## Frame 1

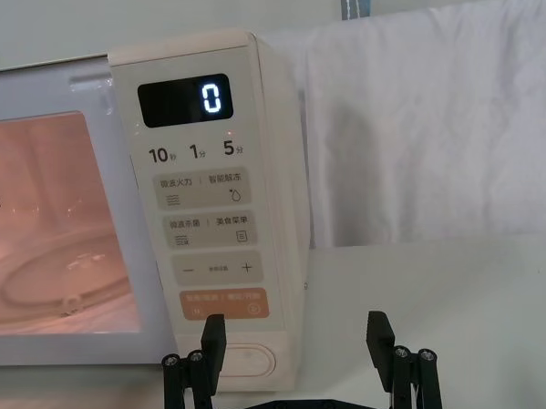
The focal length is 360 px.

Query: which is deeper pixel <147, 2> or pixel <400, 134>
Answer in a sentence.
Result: Of pixel <147, 2> and pixel <400, 134>, the one farther from the camera is pixel <147, 2>.
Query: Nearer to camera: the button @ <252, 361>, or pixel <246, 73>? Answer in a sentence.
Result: Of the button @ <252, 361> and pixel <246, 73>, nearest the camera position is pixel <246, 73>.
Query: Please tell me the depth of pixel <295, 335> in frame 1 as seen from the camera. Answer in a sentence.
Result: Pixel <295, 335> in frame 1 appears at a camera distance of 0.265 metres.
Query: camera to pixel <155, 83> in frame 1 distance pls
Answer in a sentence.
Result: The camera is separated from pixel <155, 83> in frame 1 by 0.197 metres.
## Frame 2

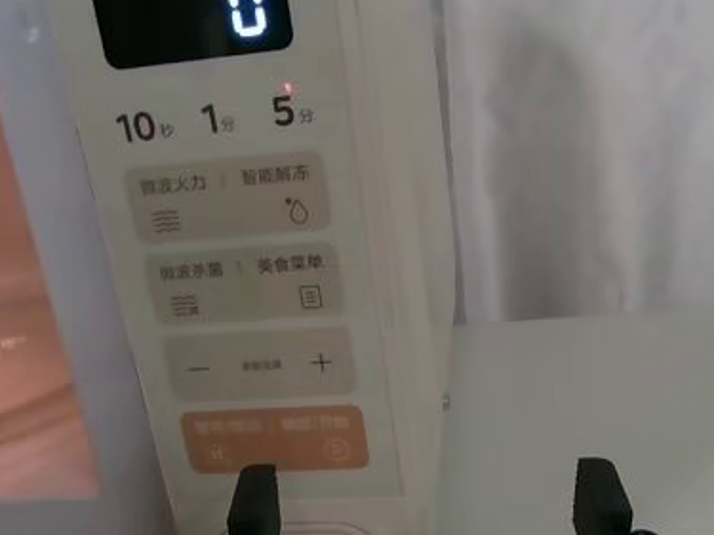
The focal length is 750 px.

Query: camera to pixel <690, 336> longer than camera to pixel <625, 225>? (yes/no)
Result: No.
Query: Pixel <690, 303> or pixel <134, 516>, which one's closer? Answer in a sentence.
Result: Depth-wise, of pixel <134, 516> and pixel <690, 303>, the nearer is pixel <134, 516>.
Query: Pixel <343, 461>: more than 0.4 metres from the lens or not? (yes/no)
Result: No.
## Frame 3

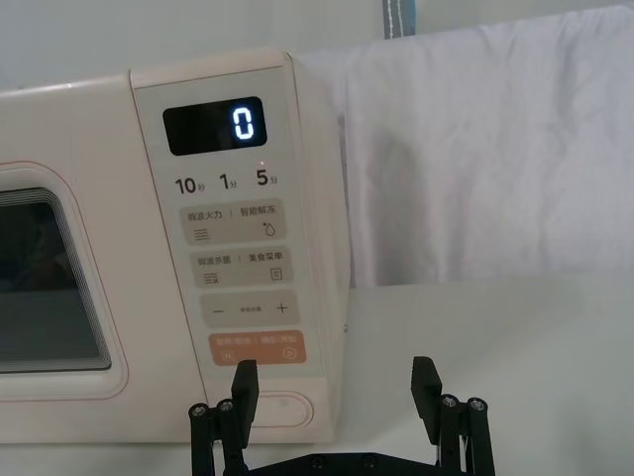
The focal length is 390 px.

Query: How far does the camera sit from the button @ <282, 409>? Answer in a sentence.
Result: Measured from the camera, the button @ <282, 409> is 0.248 metres away.
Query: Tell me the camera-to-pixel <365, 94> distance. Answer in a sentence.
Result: The estimated depth of pixel <365, 94> from the camera is 0.505 metres.
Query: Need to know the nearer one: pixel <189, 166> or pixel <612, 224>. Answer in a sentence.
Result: Depth-wise, of pixel <189, 166> and pixel <612, 224>, the nearer is pixel <189, 166>.
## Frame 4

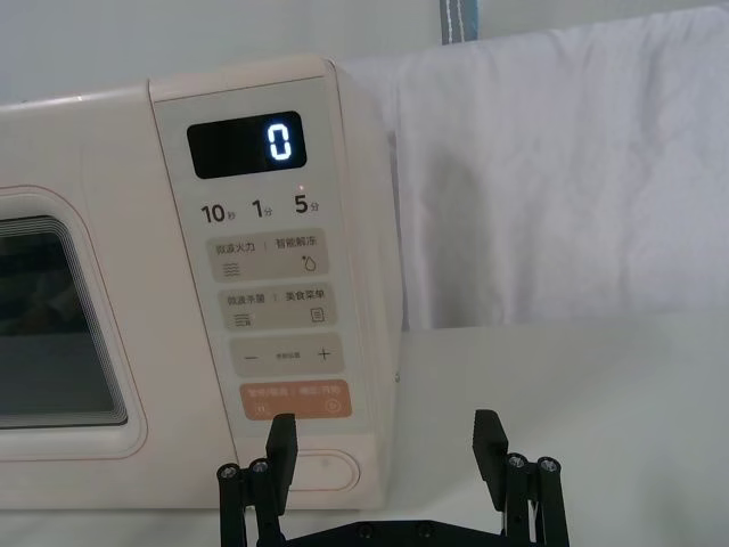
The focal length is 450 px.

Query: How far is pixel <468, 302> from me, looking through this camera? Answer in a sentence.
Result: Looking through the camera, pixel <468, 302> is about 0.565 metres away.
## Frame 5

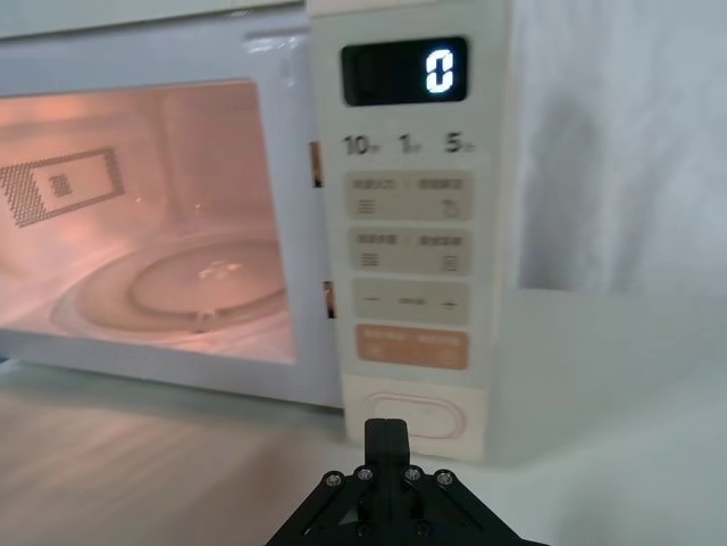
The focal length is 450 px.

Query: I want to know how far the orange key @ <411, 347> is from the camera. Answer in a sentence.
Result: From the viewpoint of this photo, the orange key @ <411, 347> is 0.231 metres away.
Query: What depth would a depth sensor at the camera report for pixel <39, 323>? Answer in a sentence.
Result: Looking through the camera, pixel <39, 323> is about 0.369 metres away.
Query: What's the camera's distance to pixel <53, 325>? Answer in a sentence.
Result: The z-distance from the camera to pixel <53, 325> is 0.362 metres.
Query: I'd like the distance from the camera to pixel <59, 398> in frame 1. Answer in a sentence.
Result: In camera coordinates, pixel <59, 398> in frame 1 has a depth of 0.293 metres.
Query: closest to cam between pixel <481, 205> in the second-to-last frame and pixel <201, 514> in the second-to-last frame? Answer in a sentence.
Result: Between pixel <481, 205> in the second-to-last frame and pixel <201, 514> in the second-to-last frame, the lens is nearest to pixel <201, 514> in the second-to-last frame.
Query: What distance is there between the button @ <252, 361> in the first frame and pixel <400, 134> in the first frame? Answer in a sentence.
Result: From the button @ <252, 361> in the first frame to pixel <400, 134> in the first frame it is 0.395 metres.
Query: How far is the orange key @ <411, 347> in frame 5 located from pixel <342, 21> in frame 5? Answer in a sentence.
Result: The Euclidean distance from the orange key @ <411, 347> in frame 5 to pixel <342, 21> in frame 5 measures 0.152 metres.
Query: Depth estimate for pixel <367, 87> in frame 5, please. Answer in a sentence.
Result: From the lens, pixel <367, 87> in frame 5 is about 0.185 metres away.
